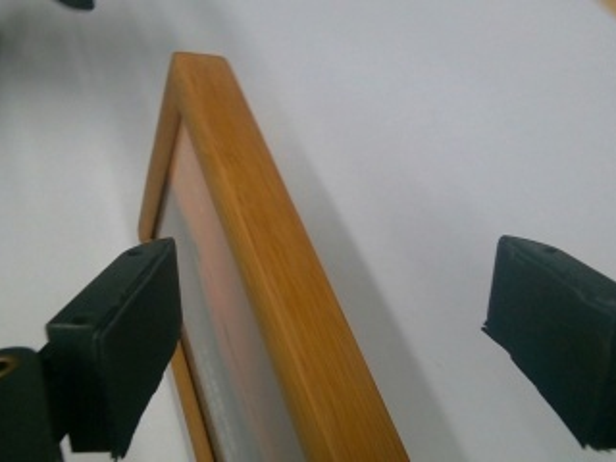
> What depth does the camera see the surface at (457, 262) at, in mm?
approximately 235 millimetres
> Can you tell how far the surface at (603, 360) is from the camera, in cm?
approximately 6.7 centimetres
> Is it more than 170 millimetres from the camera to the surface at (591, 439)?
no
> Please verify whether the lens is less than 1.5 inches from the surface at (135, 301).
no
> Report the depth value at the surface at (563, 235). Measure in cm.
approximately 24.3 centimetres
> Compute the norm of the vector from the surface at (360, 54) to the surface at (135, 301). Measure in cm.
approximately 27.8 centimetres
